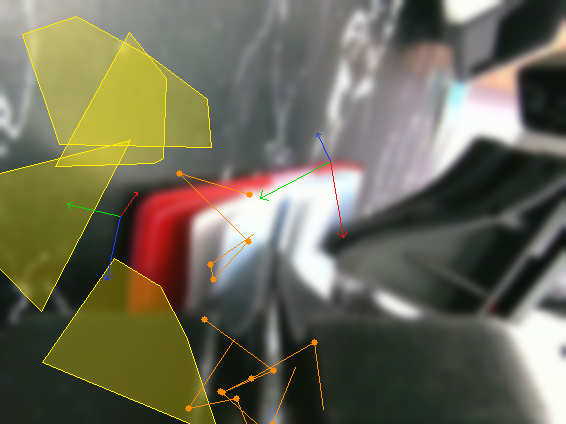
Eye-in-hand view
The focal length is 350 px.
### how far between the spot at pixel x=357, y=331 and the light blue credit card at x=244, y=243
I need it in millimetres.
around 101 millimetres

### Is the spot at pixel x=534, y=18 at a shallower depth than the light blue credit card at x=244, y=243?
nope

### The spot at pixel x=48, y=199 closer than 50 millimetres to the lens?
nope

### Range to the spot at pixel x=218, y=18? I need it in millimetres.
around 87 millimetres

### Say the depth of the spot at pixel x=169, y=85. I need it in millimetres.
around 83 millimetres

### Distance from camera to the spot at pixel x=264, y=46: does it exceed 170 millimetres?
nope

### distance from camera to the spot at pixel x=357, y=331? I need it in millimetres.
around 33 millimetres

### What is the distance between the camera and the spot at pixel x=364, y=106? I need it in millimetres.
around 199 millimetres

